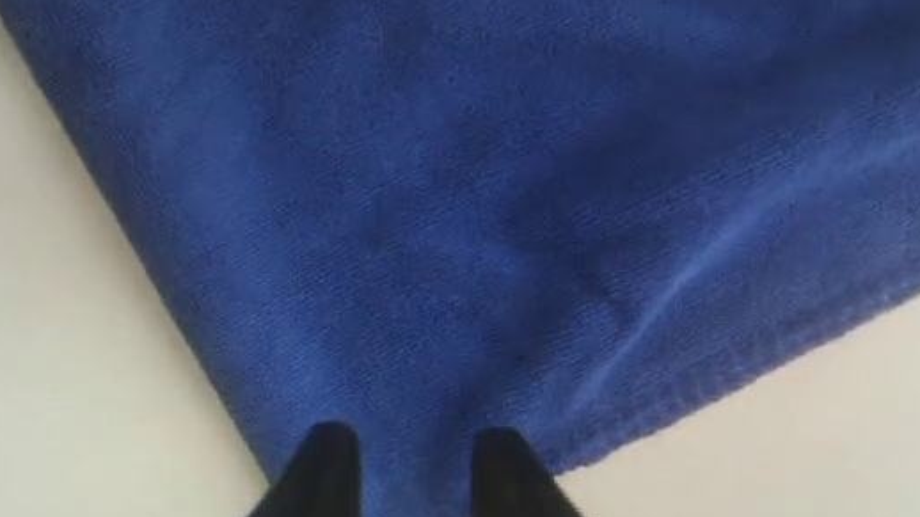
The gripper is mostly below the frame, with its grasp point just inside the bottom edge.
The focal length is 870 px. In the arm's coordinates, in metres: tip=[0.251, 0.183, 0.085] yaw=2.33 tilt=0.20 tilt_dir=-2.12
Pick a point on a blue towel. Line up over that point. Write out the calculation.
Blue towel: at (457, 151)
Where the gripper would land: (423, 351)
Gap right in the image ≈ 0.007 m
Gap up in the image ≈ 0.043 m
Image right, in the arm's axes = (cos(yaw), sin(yaw)) = (cos(2.33), sin(2.33)) = (-0.688, 0.725)
Image up, in the arm's axes = (-sin(yaw), cos(yaw)) = (-0.725, -0.688)
Move = gap right × image right + gap up × image up = 0.007 × (-0.688, 0.725) + 0.043 × (-0.725, -0.688) = (-0.036, -0.025) m
Target = tip + move = (0.251, 0.183) + (-0.036, -0.025) = (0.215, 0.158) m
Length of the move = √((-0.036)² + (-0.025)²) = 0.044 m
Lined up already (within 0.02 m)? 0.044 ≥ 0.02, so no
